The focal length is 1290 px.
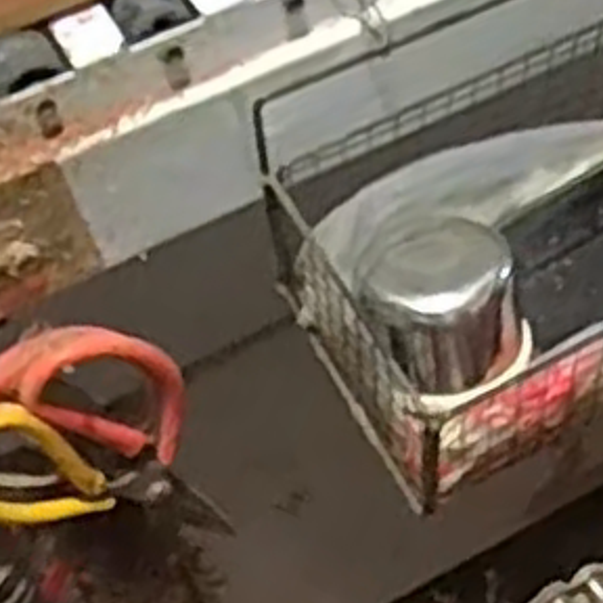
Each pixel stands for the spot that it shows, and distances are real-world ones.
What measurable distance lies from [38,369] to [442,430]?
0.16 meters

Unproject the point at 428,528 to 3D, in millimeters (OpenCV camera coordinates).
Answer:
(106, 190, 1070)

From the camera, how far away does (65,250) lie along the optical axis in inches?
20.07

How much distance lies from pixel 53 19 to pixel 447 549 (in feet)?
2.44

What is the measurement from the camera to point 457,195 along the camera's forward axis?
0.58 m

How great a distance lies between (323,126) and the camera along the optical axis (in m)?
0.52

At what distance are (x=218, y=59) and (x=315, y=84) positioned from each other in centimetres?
4.2

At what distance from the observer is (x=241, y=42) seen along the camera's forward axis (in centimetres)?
48.8

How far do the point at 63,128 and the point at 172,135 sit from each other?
0.04 m

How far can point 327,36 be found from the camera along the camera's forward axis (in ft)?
1.64

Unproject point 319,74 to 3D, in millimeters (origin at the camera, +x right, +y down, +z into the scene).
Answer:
(7, -89, 506)

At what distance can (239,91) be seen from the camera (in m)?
0.50

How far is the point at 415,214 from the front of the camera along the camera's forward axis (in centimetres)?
56.0

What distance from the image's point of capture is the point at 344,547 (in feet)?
3.31

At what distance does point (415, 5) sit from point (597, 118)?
14.4 centimetres

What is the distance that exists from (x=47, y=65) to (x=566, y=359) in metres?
0.23

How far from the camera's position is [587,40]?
1.822 ft

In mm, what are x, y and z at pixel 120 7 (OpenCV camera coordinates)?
(-66, -108, 477)
